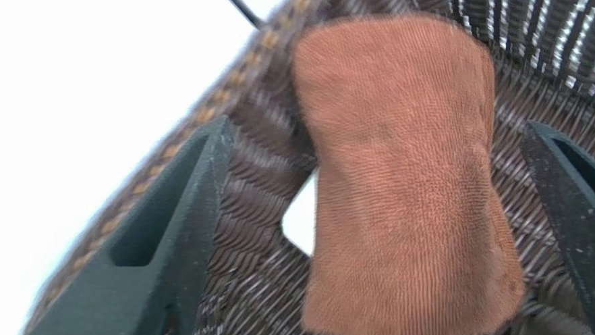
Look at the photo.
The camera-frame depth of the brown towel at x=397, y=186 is 16.3 centimeters.
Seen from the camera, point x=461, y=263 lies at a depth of 15.2 centimeters.
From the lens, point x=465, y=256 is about 15.2 centimeters away.
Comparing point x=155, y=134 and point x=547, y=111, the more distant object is point x=547, y=111.
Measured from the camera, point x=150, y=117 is 18.5 centimeters away.
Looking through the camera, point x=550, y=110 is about 23.4 centimeters away.
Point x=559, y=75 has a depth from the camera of 22.8 centimeters.
